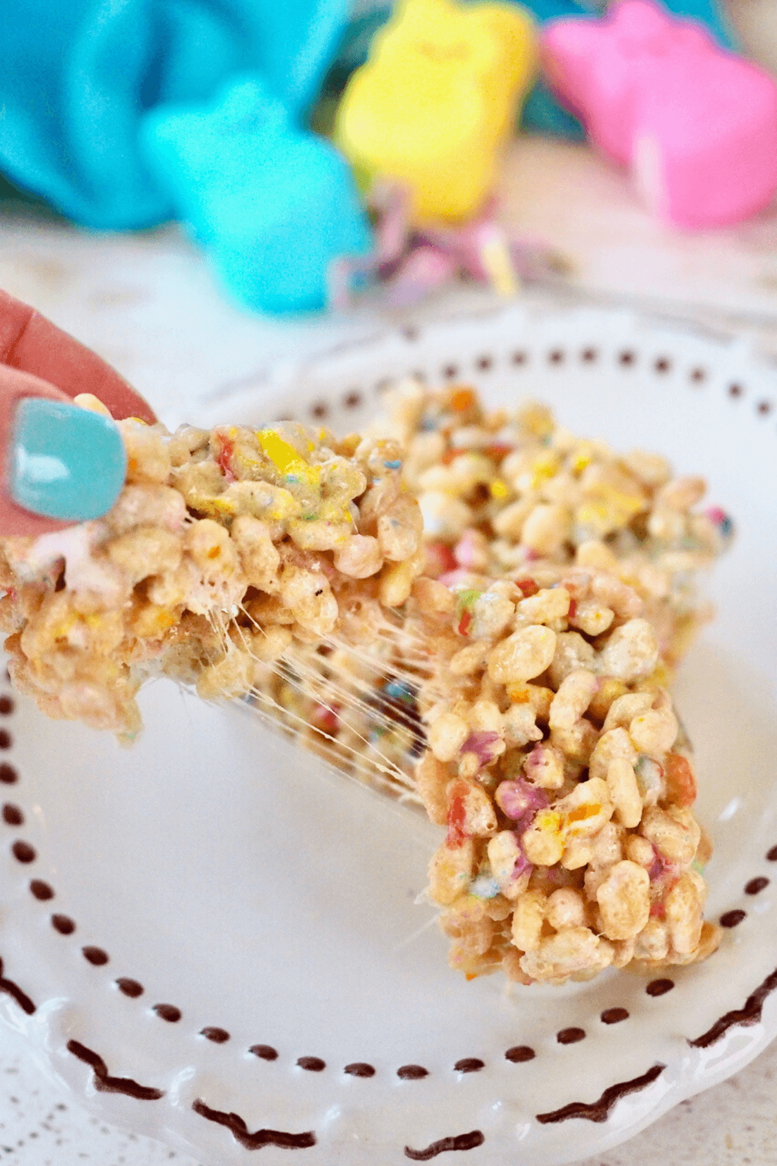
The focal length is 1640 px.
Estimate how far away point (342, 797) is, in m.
0.267
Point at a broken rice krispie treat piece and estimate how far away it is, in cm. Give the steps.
Location: (557, 781)
Edge pixels: (518, 578), (596, 970)
Span in pixels = √((596 − 518)² + (970 − 578)²) = 400 px
Real span ≈ 5.3 cm
Depth = focal length × real span / span in pixels = 1640 × 5.3 / 400 = 21.7 cm
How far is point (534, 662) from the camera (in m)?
0.221
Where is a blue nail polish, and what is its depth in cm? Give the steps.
Location: (64, 460)
Edge pixels: (17, 405), (107, 510)
Span in pixels = √((107 − 17)² + (510 − 405)²) = 138 px
Real span ≈ 1.5 cm
Depth = focal length × real span / span in pixels = 1640 × 1.5 / 138 = 17.8 cm
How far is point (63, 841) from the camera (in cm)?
25.3
